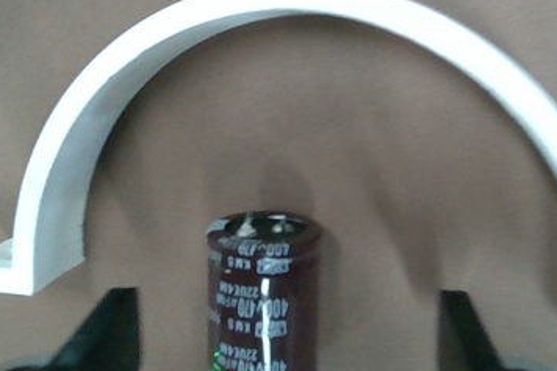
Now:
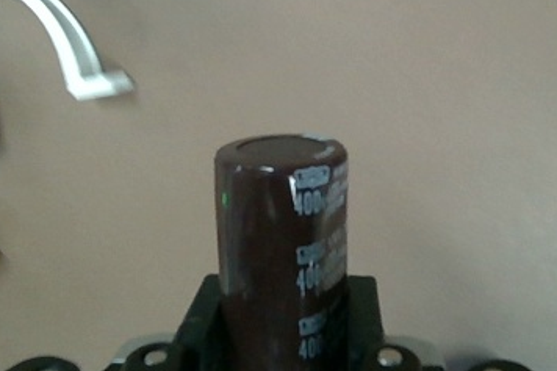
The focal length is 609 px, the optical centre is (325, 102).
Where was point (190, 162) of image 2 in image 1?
out of view
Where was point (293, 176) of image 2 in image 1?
moved
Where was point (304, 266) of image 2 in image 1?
moved
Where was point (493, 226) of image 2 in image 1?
out of view
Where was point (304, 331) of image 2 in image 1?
moved
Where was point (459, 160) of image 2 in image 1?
out of view
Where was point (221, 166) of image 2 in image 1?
moved
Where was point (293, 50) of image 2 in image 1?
out of view
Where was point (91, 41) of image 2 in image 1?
out of view
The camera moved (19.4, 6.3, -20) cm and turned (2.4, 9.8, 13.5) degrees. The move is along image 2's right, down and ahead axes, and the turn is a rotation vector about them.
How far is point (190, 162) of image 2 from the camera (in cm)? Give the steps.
Match in image 1: out of view, so can't triangulate
Depth ≈ 36.5 cm
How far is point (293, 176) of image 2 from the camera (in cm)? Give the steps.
Match in image 1: it moved, so can't triangulate
Depth ≈ 12.4 cm
